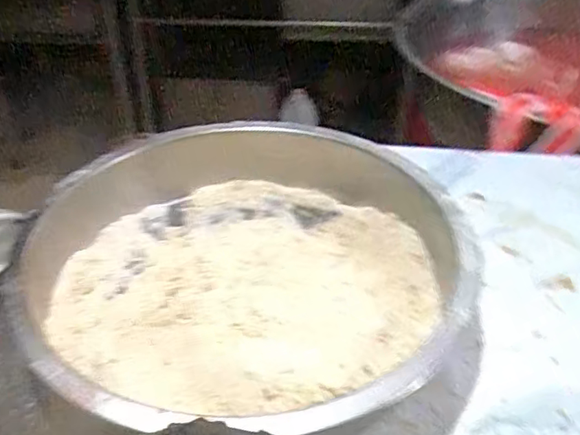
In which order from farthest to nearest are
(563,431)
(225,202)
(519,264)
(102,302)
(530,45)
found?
(530,45) > (225,202) > (519,264) > (102,302) > (563,431)

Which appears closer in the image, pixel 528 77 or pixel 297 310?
pixel 297 310

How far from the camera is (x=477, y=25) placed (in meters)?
1.232

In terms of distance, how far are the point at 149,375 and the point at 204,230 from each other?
232 millimetres

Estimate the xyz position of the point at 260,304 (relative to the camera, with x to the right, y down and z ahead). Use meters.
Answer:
(-0.026, 0.075, 0.470)

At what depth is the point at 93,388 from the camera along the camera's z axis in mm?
345

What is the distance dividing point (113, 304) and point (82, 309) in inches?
1.06

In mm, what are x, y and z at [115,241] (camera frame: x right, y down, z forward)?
(-187, 26, 578)

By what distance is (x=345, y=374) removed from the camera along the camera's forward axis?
0.407m

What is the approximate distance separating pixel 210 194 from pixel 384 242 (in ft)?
0.695

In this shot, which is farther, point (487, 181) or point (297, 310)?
point (487, 181)

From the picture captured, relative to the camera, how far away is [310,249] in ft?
1.859

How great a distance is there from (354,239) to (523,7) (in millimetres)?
864

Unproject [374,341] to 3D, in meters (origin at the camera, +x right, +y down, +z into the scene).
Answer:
(0.067, 0.100, 0.441)

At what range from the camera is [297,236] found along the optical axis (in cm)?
58.7

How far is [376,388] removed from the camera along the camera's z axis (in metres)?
0.345

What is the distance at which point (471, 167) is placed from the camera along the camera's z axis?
2.269ft

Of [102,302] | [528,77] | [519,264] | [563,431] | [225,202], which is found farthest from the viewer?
[528,77]

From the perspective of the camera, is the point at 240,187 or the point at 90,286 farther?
the point at 240,187

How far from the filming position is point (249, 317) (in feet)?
1.494

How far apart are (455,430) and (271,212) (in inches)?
12.11

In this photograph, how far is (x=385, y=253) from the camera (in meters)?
0.549
